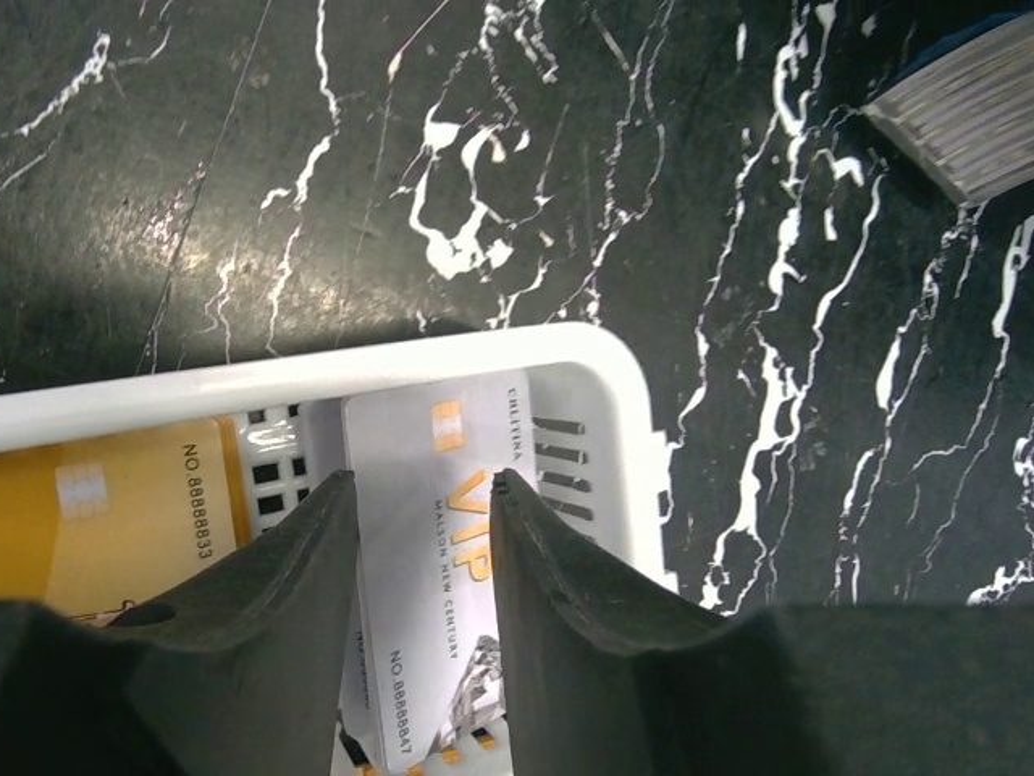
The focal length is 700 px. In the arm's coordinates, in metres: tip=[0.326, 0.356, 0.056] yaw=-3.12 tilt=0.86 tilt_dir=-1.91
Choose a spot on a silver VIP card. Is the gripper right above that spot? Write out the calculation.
Silver VIP card: pixel (437, 435)
Where the gripper would land: (405, 476)
Gap right in the image ~ 0.008 m
Gap up in the image ~ 0.009 m
Image right, in the arm's axes = (cos(yaw), sin(yaw)) = (cos(-3.12), sin(-3.12)) = (-1.000, -0.022)
Image up, in the arm's axes = (-sin(yaw), cos(yaw)) = (0.022, -1.000)
Move = gap right * image right + gap up * image up = 0.008 * (-1.000, -0.022) + 0.009 * (0.022, -1.000) = (-0.008, -0.009) m
Target = tip + move = (0.326, 0.356) + (-0.008, -0.009) = (0.318, 0.347) m
Length of the move = sqrt((-0.008)**2 + (-0.009)**2) = 0.012 m
Lined up (within 0.02 m)? 0.012 < 0.02, so yes
